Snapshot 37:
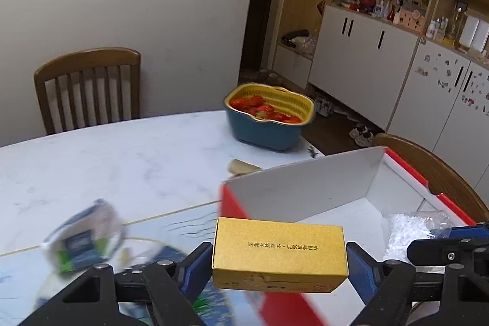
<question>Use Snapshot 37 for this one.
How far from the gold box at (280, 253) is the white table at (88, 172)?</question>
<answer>17.5 in.</answer>
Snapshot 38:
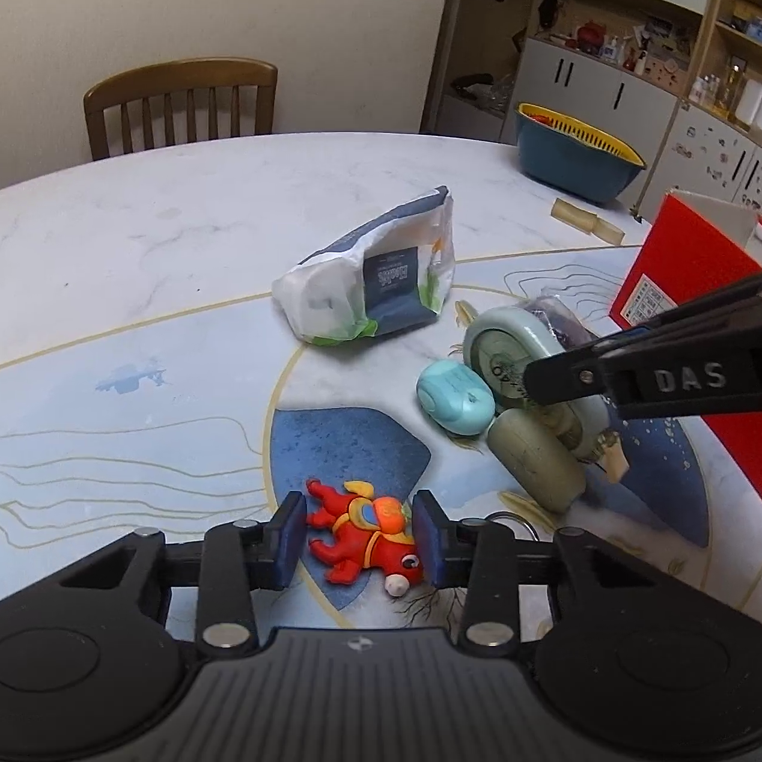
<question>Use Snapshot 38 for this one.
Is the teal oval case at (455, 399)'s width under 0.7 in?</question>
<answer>No.</answer>
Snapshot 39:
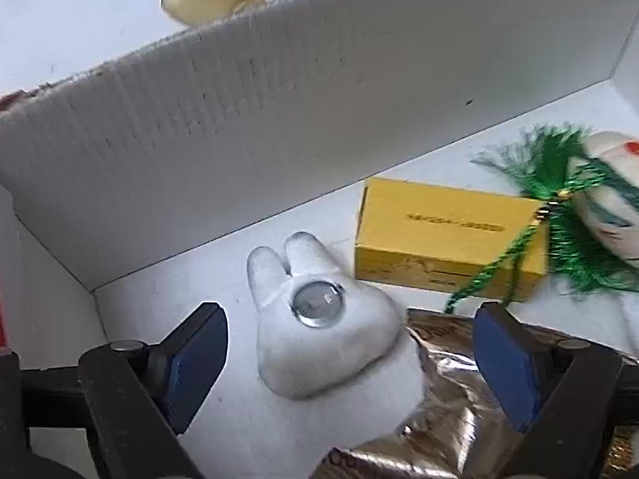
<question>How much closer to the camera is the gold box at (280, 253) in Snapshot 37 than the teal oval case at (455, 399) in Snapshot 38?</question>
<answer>2.3 in.</answer>
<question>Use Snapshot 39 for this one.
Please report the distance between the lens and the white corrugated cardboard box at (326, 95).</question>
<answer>8.4 in.</answer>
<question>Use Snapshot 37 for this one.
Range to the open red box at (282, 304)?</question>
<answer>9.7 in.</answer>
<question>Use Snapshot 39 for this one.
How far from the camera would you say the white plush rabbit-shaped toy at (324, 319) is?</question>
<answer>8.1 in.</answer>
